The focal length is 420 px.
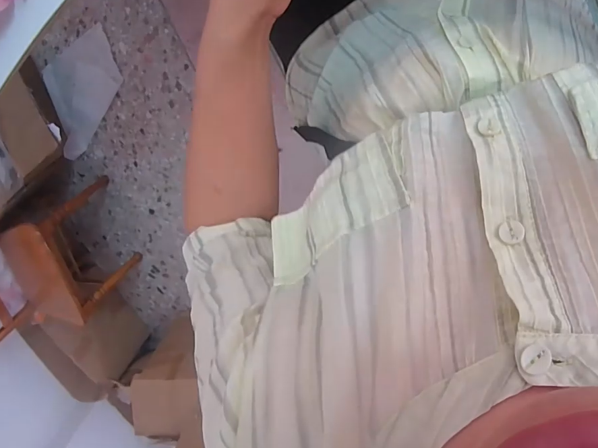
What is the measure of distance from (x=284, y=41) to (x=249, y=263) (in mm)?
285

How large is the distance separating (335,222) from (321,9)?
33.6 centimetres

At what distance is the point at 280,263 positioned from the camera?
0.255 metres

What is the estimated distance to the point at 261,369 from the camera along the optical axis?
0.210m

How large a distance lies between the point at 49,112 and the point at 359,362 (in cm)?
135.0

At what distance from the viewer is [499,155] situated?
19.2cm

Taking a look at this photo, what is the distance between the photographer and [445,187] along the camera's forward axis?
203 millimetres

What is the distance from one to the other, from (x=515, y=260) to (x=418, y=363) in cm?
6.4

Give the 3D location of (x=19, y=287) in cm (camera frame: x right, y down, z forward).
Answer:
(-109.0, 24.2, 132.1)

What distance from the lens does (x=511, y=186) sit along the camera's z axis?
187 mm

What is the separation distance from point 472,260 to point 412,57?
17.3 centimetres

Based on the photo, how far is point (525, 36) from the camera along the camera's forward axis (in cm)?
24.4

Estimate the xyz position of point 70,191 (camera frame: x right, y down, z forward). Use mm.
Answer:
(-964, -125, 1542)

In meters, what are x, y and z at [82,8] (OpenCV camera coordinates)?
(-0.719, -0.653, 1.056)

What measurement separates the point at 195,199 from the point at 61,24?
1218 mm

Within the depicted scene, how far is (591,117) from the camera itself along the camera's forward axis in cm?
16.6

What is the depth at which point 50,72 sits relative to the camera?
3.976 ft

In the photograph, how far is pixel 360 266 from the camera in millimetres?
199
